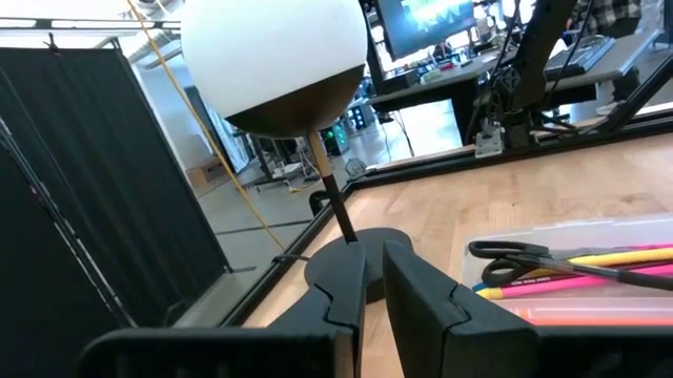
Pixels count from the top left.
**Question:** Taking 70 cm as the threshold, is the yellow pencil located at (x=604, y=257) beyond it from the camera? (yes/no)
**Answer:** No

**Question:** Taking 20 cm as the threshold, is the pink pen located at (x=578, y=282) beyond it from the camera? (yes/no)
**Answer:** Yes

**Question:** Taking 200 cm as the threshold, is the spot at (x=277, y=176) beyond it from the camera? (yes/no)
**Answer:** Yes

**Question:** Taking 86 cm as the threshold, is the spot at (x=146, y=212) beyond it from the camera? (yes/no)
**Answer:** Yes

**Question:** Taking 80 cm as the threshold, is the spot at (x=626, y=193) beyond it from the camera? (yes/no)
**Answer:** No

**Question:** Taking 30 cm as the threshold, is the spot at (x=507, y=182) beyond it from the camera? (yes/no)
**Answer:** Yes

